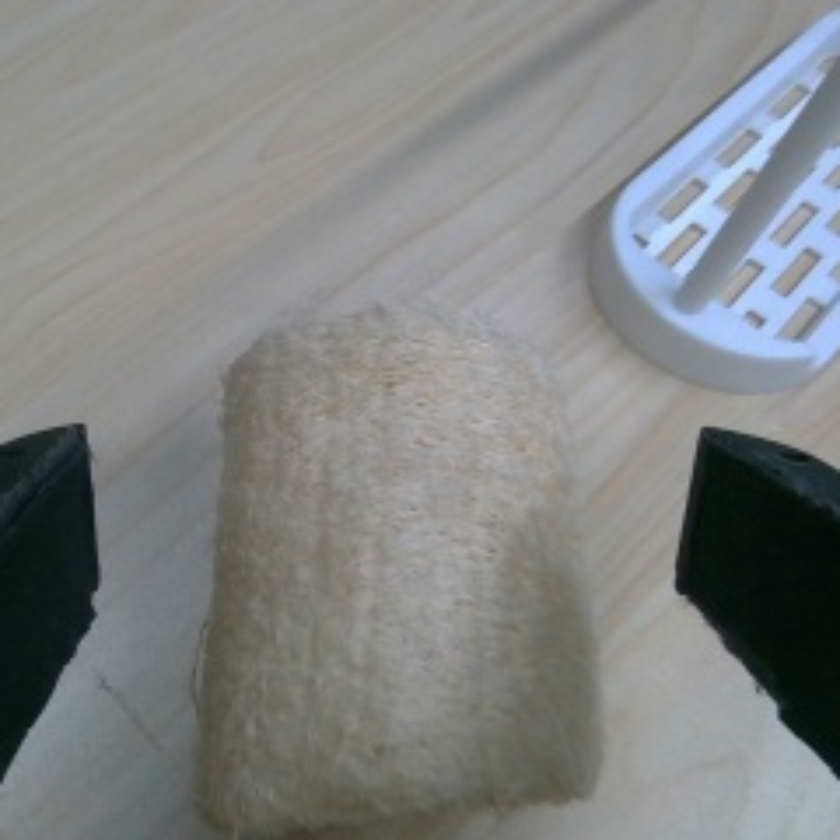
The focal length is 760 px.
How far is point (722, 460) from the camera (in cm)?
8.8
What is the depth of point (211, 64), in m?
0.241
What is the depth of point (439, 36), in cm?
25.2
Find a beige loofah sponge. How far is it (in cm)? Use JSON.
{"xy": [393, 579], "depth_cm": 10.1}
